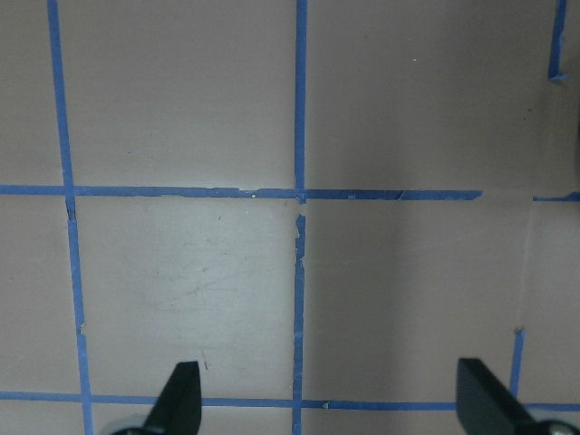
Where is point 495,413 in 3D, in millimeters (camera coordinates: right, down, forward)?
(56, 55, 117)

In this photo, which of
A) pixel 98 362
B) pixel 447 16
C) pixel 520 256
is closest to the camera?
pixel 447 16

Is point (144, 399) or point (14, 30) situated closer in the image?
point (14, 30)

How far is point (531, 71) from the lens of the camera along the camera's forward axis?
15.85 inches

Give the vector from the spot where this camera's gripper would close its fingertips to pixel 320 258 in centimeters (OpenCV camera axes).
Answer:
(1.6, -1.4, 28.0)

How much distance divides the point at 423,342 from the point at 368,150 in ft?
0.710

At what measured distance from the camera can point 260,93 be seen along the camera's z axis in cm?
41.1

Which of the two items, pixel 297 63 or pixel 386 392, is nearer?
pixel 297 63

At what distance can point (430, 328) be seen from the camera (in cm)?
45.3

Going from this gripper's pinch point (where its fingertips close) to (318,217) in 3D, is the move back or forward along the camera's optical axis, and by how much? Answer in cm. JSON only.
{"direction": "forward", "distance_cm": 27.2}

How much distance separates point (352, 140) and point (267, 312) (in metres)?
0.202

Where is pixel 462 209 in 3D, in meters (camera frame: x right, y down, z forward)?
(0.172, -0.007, 0.429)

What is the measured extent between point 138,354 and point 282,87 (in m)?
0.327

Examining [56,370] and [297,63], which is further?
[56,370]

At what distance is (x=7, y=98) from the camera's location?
41.5 centimetres

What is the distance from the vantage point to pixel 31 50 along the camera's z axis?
0.406 m

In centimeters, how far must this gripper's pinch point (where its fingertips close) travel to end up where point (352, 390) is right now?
34.1

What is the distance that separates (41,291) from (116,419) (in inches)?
6.67

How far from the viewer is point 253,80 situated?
408 mm

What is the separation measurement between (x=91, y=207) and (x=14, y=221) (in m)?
0.085

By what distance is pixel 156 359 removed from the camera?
1.525 ft

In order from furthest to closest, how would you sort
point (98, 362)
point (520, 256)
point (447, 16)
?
point (98, 362)
point (520, 256)
point (447, 16)

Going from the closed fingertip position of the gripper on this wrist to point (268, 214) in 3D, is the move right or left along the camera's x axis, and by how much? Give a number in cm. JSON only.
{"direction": "left", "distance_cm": 3.8}

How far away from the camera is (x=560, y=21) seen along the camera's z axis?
0.394 m

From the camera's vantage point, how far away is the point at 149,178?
0.428 m

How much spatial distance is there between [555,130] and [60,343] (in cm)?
56.7

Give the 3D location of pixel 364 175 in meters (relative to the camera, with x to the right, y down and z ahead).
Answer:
(0.071, -0.042, 0.424)
